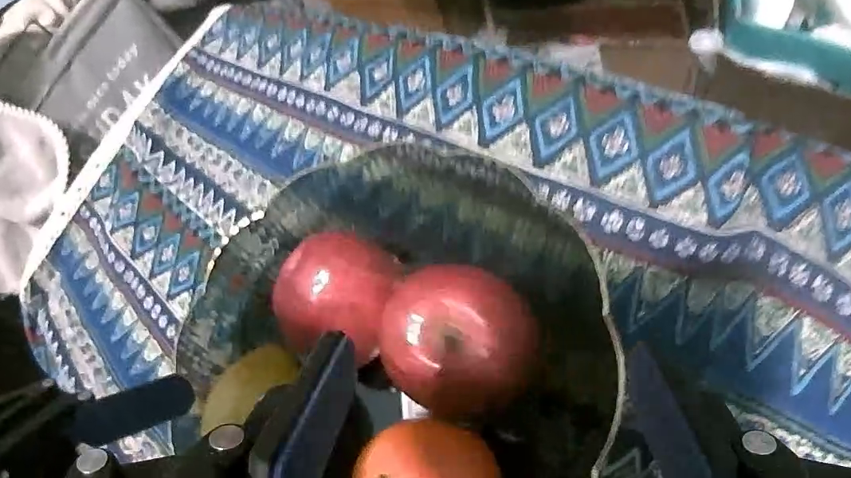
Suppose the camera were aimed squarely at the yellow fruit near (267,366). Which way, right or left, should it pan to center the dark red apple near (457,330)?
Right

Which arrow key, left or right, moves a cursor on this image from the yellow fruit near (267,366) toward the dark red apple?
Right

